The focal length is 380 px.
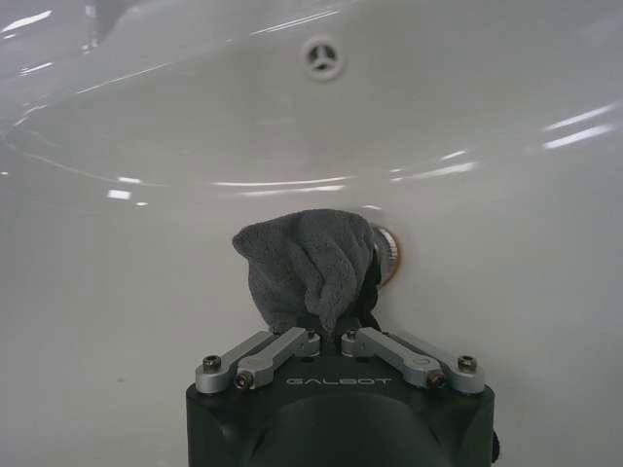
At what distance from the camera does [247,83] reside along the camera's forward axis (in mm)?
255

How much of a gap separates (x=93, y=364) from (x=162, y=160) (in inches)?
6.25

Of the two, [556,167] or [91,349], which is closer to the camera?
[556,167]

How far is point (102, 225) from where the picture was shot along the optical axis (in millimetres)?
292

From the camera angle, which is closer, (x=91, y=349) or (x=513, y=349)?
(x=513, y=349)

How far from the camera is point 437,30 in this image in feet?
0.709

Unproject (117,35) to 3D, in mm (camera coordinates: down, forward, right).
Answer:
(-157, 294, -146)

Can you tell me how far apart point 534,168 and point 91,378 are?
0.330m

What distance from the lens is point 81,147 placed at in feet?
0.945

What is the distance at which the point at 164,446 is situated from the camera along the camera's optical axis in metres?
0.250

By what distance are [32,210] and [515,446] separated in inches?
14.00

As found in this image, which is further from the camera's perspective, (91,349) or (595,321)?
(91,349)

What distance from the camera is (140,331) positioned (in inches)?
10.91

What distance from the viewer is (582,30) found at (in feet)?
0.625

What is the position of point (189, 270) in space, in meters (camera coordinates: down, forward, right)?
(0.026, 0.285, -0.087)

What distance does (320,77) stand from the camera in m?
0.246

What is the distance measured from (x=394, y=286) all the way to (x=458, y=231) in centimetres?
5.6

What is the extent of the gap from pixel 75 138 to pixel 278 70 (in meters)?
0.165

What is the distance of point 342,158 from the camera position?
0.914 feet

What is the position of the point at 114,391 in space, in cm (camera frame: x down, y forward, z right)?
(11.0, 27.0, -13.6)

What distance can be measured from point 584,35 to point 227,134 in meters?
0.219
